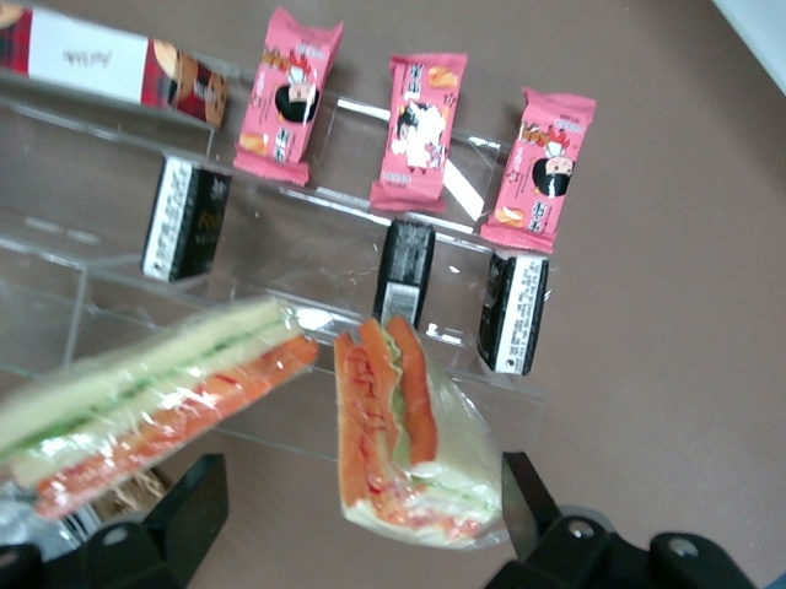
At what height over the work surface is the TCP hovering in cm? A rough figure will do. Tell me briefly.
I'd estimate 28cm.
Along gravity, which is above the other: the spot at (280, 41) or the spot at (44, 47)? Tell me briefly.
The spot at (44, 47) is higher.
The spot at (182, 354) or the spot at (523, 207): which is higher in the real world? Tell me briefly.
It's the spot at (182, 354).
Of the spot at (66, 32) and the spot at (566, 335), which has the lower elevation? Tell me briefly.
The spot at (566, 335) is lower.
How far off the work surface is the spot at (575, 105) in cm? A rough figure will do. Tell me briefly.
It's 6cm up.
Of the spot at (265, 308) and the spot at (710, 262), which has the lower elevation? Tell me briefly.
The spot at (710, 262) is lower.
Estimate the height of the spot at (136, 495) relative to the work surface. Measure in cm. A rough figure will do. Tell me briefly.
It's 4cm up.
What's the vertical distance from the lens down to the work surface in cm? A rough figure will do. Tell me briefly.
It's 43cm up.
